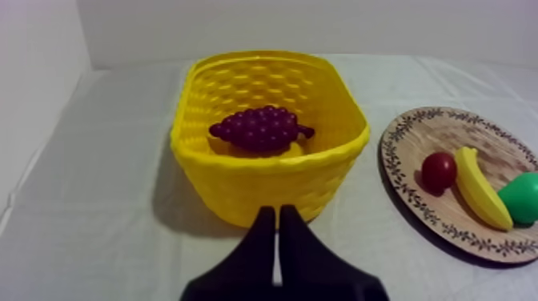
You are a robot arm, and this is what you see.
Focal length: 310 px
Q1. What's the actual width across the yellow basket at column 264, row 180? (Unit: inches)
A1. I'd say 7.3 in.

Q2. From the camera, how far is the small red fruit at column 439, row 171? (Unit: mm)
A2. I'd say 349 mm.

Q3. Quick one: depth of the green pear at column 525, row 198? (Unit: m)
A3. Roughly 0.293 m from the viewpoint.

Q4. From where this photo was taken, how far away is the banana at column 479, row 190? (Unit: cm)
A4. 32.8 cm.

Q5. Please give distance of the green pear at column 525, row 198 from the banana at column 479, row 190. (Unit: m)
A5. It's about 0.071 m.

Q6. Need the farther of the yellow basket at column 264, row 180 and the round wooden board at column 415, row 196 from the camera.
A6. Farther: the round wooden board

